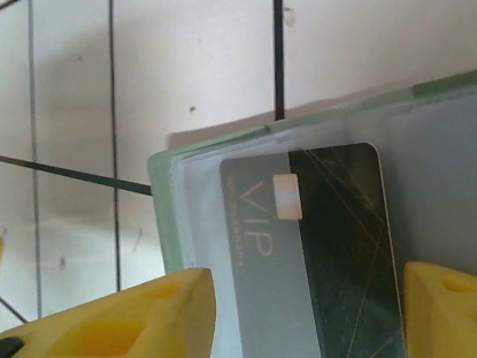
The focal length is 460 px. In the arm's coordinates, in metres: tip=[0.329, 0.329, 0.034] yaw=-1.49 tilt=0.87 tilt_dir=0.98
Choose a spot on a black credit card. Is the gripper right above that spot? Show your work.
Black credit card: at (321, 267)
Where the gripper would land: (347, 274)
Error right in the picture ≈ -0.008 m
Error up in the picture ≈ 0.001 m
Picture right, in the arm's axes = (cos(yaw), sin(yaw)) = (cos(-1.49), sin(-1.49)) = (0.081, -0.997)
Picture up, in the arm's axes = (-sin(yaw), cos(yaw)) = (0.997, 0.081)
Move = error right · picture right + error up · picture up = -0.008 · (0.081, -0.997) + 0.001 · (0.997, 0.081) = (0.000, 0.008) m
Target = tip + move = (0.329, 0.329) + (0.000, 0.008) = (0.329, 0.337) m
Distance to move = √(0.000² + 0.008²) = 0.008 m
Lined up (within 0.02 m)? 0.008 < 0.02, so yes
